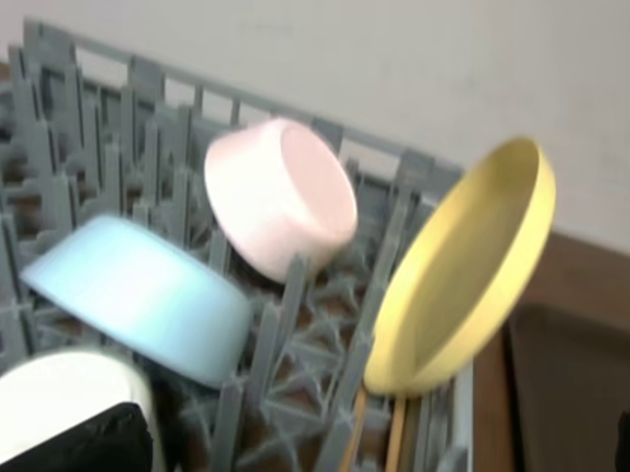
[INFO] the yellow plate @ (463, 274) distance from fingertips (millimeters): 243
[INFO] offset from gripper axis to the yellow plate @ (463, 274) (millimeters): 57 to the right, 81 down
